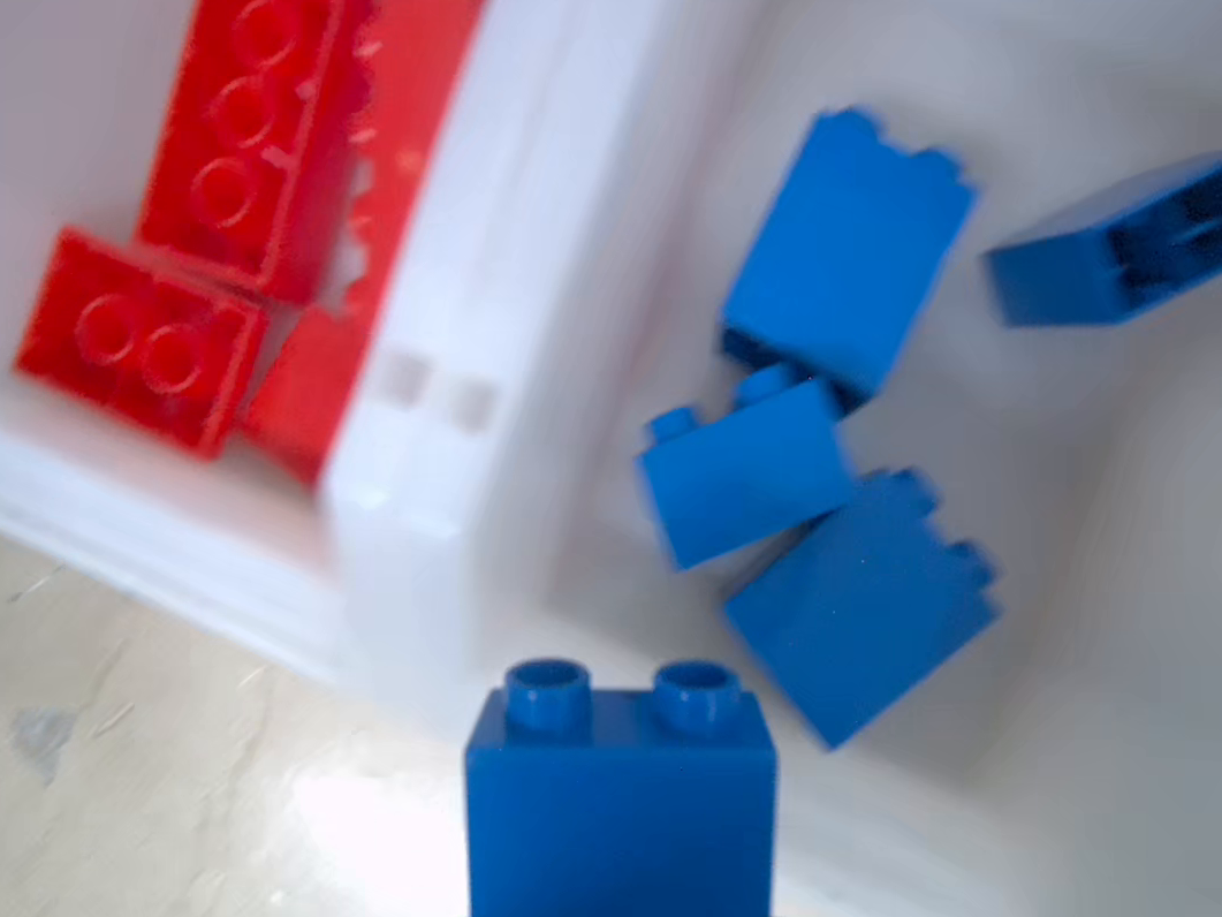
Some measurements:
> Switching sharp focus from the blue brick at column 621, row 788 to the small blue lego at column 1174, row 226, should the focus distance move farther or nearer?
farther
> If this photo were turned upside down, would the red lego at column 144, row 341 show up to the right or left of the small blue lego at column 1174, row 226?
right
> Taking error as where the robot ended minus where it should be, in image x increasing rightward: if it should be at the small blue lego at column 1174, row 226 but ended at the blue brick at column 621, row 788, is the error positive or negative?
negative
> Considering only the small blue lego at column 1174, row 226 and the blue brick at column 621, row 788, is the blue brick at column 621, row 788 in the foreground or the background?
the foreground
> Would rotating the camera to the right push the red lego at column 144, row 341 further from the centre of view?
yes
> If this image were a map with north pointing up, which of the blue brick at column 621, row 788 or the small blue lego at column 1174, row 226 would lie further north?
the small blue lego
